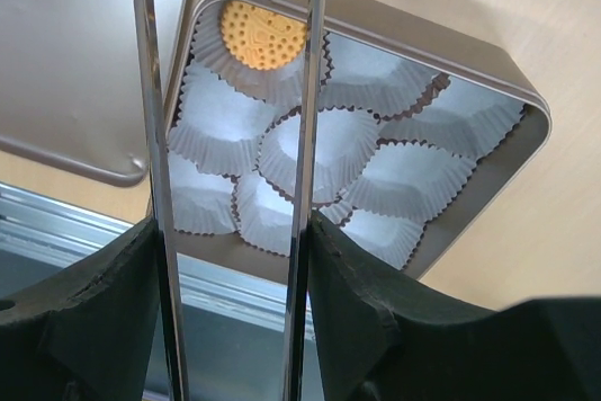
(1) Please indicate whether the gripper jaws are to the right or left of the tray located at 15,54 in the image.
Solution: right
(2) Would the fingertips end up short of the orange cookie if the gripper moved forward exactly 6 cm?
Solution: Yes
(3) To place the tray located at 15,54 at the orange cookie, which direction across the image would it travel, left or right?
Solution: right
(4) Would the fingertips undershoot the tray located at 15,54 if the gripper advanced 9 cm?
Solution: Yes
